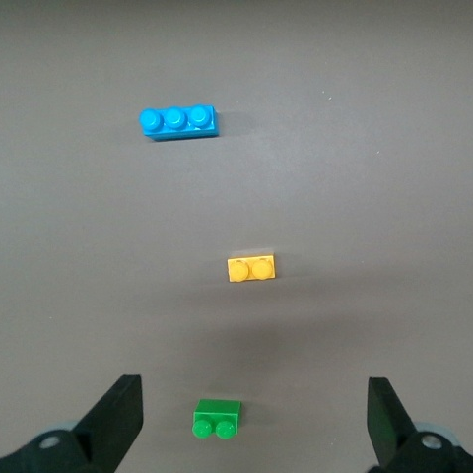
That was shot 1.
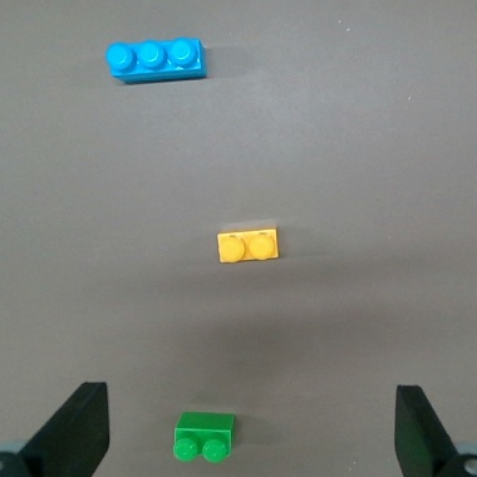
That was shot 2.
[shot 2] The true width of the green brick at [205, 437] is 6 centimetres.
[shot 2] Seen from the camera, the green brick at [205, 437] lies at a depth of 54 centimetres.
